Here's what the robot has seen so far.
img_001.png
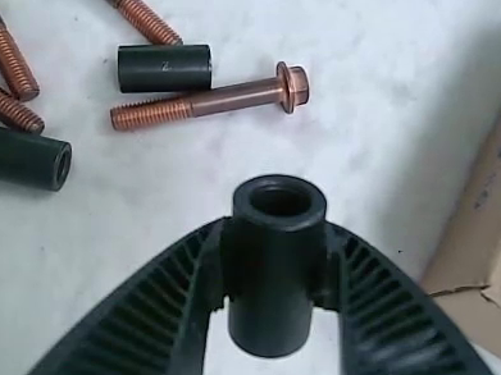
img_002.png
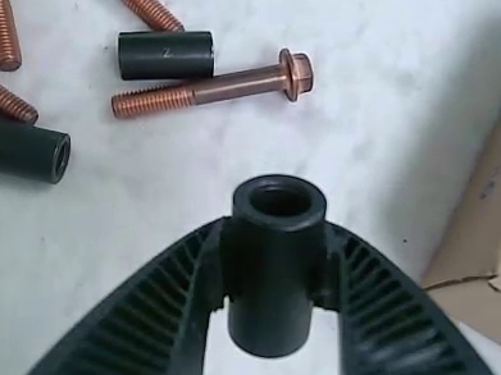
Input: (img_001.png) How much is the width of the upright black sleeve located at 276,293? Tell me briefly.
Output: I'd put it at 2.2 cm.
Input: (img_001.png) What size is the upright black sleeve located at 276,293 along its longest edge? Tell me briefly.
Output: 4.2 cm.
